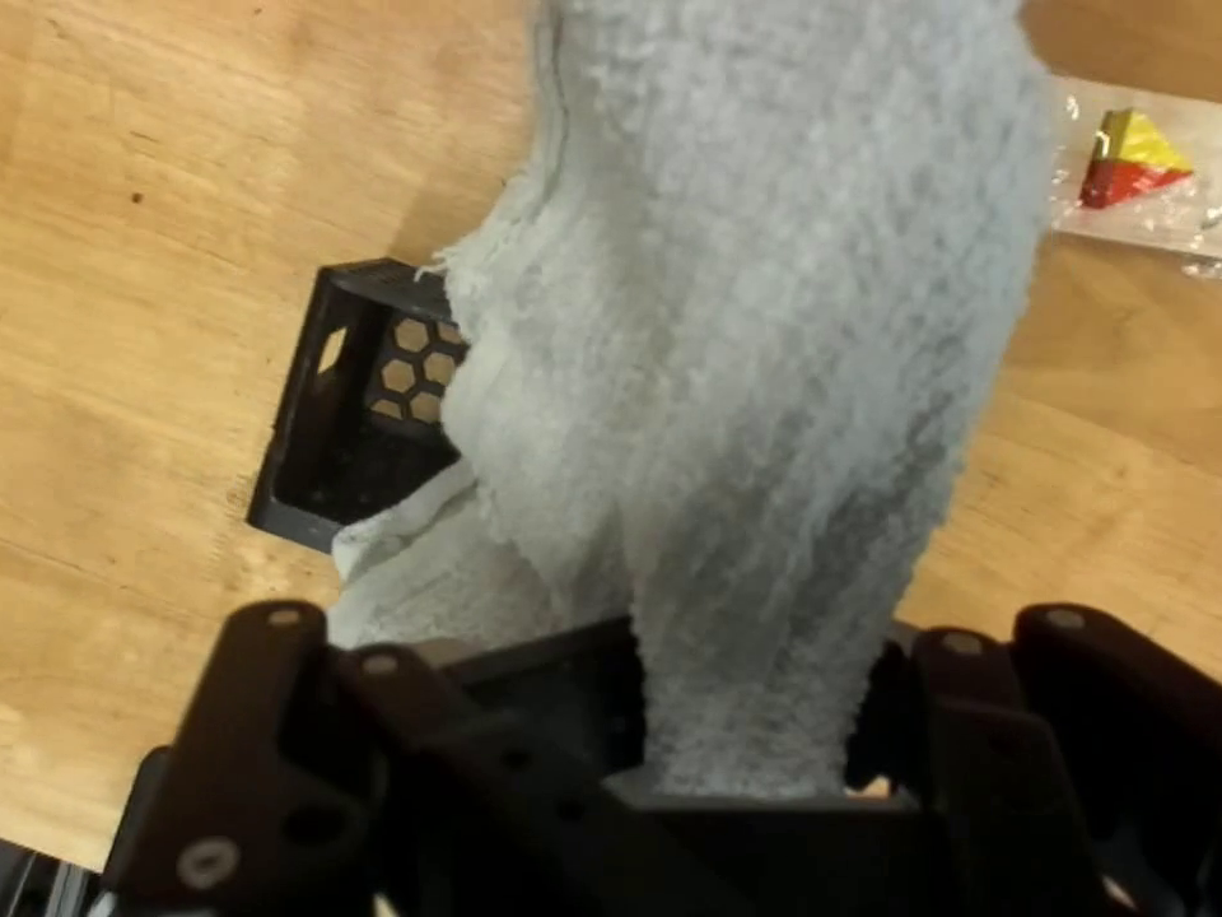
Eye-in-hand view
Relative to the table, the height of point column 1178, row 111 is 0.020 m.
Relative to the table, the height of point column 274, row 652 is 0.288 m.
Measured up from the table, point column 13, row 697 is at 0.000 m.
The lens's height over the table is 0.393 m.
